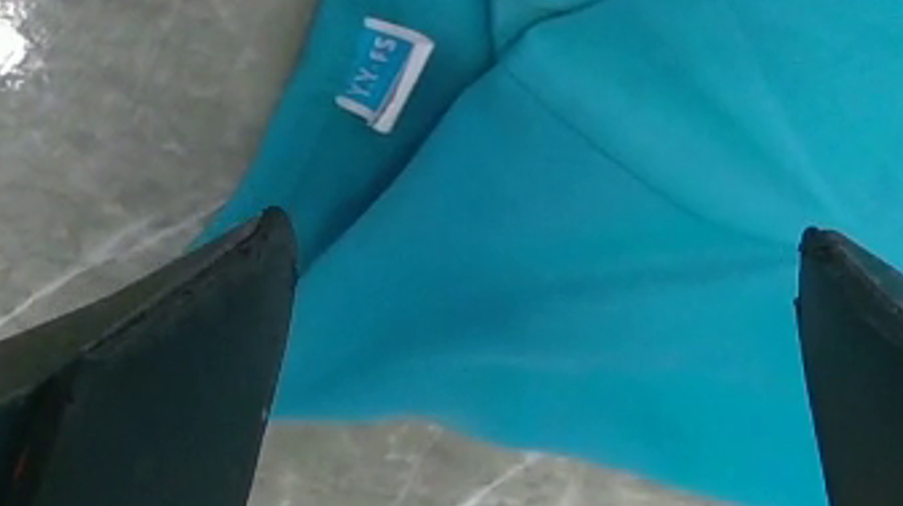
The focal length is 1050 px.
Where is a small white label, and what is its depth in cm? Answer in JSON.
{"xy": [381, 68], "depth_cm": 26.4}
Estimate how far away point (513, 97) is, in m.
0.28
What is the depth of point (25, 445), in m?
0.08
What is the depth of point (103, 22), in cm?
24.4
